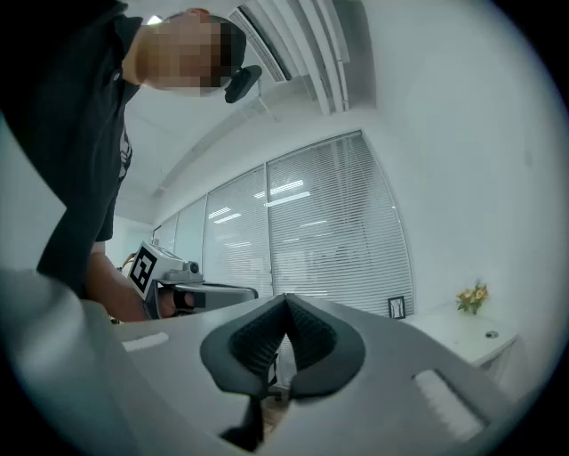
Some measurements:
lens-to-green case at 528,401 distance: No green case in this image.
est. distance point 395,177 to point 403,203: 23 cm.
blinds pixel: 329,223
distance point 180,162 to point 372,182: 369 cm.
